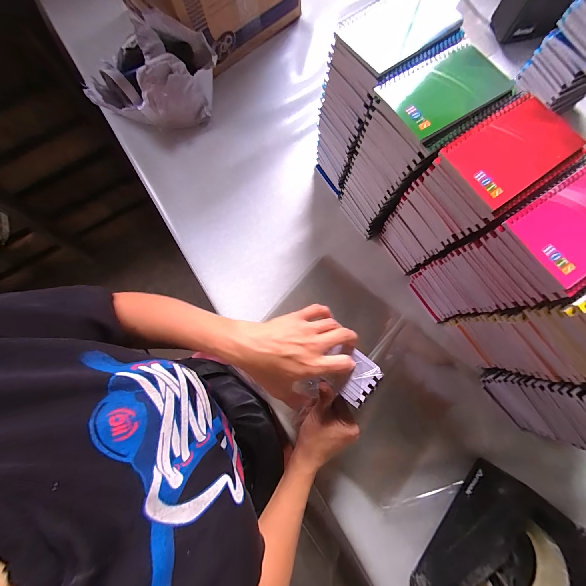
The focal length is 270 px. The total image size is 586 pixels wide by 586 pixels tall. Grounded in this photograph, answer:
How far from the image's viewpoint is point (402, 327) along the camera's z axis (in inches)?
18.45

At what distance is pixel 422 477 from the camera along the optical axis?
0.41 metres

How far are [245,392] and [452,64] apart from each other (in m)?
0.50

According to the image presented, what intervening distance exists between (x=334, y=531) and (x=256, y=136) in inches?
53.66

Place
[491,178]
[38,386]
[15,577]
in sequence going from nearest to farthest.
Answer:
[15,577] → [38,386] → [491,178]

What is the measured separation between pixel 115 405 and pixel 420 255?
1.344 ft

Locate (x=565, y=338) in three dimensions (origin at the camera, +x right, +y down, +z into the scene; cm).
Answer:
(27.9, 4.6, 26.9)

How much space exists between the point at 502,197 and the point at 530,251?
59 millimetres

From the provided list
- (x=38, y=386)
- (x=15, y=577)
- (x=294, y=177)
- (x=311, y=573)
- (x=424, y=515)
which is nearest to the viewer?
(x=15, y=577)

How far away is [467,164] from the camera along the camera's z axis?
26.6 cm

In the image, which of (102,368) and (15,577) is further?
(102,368)

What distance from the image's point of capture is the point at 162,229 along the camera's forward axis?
4.277ft

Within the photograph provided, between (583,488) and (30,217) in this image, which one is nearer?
(583,488)

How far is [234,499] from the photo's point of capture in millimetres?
228

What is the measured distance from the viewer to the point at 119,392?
21.4 cm

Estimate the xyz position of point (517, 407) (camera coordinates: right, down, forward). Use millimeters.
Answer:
(330, 166, 392)

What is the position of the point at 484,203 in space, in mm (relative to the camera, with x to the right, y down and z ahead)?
(192, -91, 263)

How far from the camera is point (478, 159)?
26.5cm

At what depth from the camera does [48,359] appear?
0.20 metres

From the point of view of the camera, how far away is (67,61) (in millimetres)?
752

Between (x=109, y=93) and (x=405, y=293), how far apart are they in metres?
0.67

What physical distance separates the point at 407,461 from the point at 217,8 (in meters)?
0.85

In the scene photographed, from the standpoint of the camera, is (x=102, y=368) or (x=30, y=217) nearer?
(x=102, y=368)
